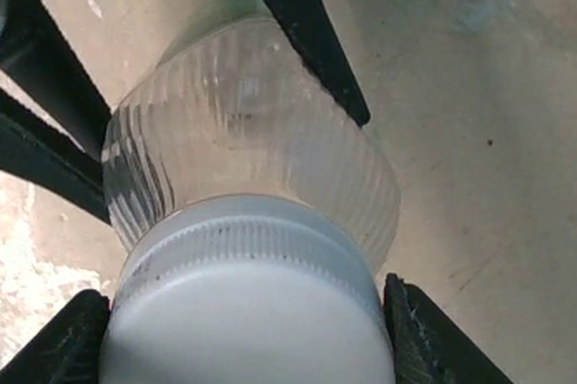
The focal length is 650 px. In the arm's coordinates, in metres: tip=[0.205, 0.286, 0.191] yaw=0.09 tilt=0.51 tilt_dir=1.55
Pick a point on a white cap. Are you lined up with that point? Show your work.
White cap: at (248, 369)
Going straight down, the gripper lands at: (249, 321)
Error right in the picture ≈ -0.001 m
Error up in the picture ≈ -0.003 m
Picture right, in the arm's axes = (cos(yaw), sin(yaw)) = (cos(0.09), sin(0.09)) = (0.996, 0.090)
Picture up, in the arm's axes = (-sin(yaw), cos(yaw)) = (-0.090, 0.996)
Move = error right × picture right + error up × picture up = -0.001 × (0.996, 0.090) + (-0.003) × (-0.090, 0.996) = (-0.001, -0.003) m
Goal = tip + move = (0.205, 0.286) + (-0.001, -0.003) = (0.204, 0.283) m
Length of the move = √((-0.001)² + (-0.003)²) = 0.003 m
Lined up (within 0.02 m)? 0.003 < 0.02, so yes
